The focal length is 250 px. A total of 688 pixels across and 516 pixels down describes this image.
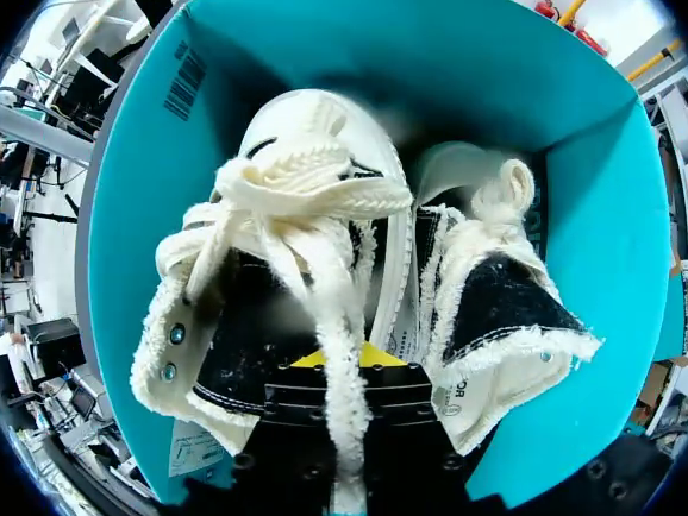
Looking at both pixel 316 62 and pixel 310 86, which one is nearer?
pixel 316 62

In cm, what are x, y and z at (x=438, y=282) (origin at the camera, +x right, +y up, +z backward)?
(5.5, -1.4, -13.9)

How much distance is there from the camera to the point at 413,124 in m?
0.18

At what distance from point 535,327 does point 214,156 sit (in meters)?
0.18

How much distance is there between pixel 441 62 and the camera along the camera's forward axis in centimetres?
10.7

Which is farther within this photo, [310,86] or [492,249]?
[310,86]

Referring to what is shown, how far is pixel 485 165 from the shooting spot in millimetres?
142

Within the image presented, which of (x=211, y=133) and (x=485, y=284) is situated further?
(x=211, y=133)

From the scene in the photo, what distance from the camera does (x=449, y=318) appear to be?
10.8 cm

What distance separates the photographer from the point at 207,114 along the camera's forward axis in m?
0.12

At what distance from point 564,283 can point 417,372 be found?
157mm

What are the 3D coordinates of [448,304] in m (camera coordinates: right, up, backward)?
(0.050, -0.023, -0.112)

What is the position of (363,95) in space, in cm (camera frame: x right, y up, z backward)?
(1.3, 11.8, -15.4)

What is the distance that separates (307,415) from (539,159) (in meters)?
0.26

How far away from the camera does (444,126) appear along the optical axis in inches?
7.01

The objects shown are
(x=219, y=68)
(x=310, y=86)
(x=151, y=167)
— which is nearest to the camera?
(x=151, y=167)

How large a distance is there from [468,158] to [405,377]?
0.14 meters

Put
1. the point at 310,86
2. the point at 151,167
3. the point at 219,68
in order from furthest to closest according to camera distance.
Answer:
the point at 310,86 > the point at 219,68 > the point at 151,167

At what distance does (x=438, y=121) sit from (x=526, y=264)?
13.5cm

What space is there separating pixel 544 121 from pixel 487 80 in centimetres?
6.6

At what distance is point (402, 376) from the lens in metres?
0.08

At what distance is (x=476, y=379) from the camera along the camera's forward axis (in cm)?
16.6

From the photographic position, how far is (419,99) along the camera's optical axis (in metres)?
0.15
